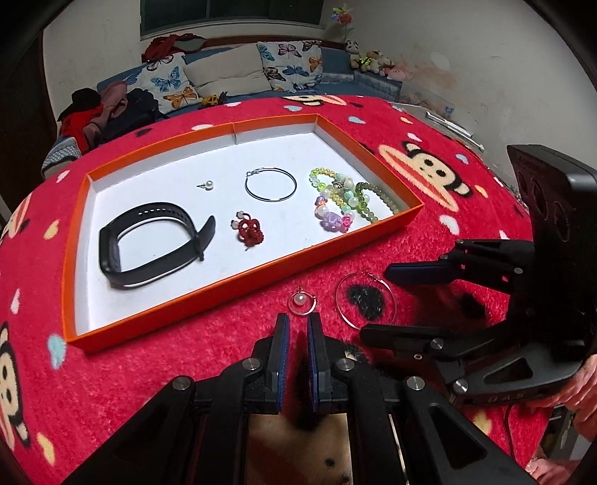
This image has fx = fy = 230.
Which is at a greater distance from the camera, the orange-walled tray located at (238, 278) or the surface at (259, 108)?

surface at (259, 108)

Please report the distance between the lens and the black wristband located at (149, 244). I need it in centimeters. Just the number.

18.2

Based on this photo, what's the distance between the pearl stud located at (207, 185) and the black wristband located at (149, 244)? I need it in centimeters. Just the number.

9.3

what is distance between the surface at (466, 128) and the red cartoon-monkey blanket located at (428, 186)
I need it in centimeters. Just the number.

218.6

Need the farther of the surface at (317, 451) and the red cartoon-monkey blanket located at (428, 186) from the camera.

red cartoon-monkey blanket located at (428, 186)

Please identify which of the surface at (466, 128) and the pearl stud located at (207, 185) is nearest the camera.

pearl stud located at (207, 185)

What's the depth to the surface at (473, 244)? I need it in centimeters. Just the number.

14.4

